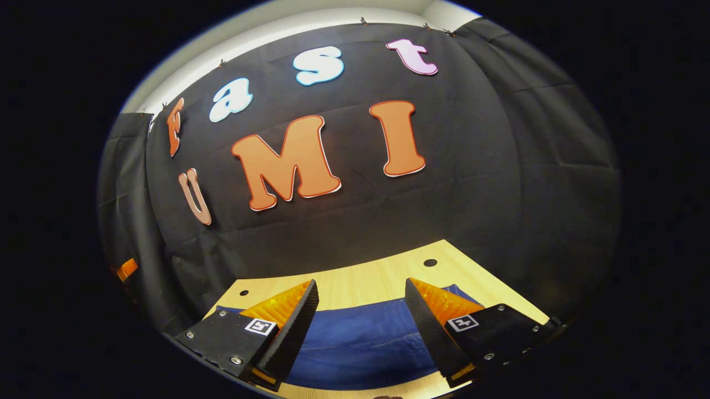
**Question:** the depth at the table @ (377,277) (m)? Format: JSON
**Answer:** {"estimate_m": 0.615}

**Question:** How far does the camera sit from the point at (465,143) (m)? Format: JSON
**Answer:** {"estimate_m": 0.624}

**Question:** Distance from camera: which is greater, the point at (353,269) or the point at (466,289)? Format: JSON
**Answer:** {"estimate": "point at (353,269)"}

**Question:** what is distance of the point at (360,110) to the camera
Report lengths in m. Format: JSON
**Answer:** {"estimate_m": 0.578}

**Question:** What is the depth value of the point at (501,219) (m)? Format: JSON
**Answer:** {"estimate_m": 0.681}

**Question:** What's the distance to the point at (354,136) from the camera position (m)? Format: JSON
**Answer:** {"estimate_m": 0.602}

